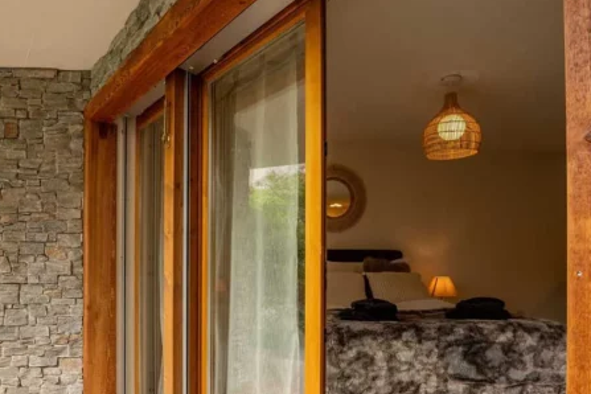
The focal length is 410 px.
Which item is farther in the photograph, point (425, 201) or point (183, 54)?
point (425, 201)

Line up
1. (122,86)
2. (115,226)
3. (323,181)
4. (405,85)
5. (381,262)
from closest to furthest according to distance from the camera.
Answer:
(323,181) → (122,86) → (115,226) → (405,85) → (381,262)

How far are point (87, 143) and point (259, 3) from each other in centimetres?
172

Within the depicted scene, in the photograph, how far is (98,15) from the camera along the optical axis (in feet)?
7.20

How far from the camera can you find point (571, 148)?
2.35 feet

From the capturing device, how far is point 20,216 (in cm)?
259

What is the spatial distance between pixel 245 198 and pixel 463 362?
1711 mm

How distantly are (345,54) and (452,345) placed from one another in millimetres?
1972

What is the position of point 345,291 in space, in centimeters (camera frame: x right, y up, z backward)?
(47, -95, -408)

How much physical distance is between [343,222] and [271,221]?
3.43 metres

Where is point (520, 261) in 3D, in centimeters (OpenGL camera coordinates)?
(290, -89, -579)

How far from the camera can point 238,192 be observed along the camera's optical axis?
1.87 m

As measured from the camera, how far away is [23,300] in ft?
8.23

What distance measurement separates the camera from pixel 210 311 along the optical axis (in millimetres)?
1945

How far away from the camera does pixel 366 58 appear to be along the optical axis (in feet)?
9.88

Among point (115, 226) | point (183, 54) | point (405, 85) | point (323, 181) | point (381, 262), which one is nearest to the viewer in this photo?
point (323, 181)

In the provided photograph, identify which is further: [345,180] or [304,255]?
[345,180]

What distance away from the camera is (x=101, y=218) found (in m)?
2.67

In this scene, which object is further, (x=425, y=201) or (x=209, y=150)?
(x=425, y=201)

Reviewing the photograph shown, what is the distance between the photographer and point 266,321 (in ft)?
5.46

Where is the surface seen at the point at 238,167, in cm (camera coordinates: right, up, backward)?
(-27, 13, -189)

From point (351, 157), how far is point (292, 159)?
3.63 m

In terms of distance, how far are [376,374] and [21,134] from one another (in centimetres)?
277
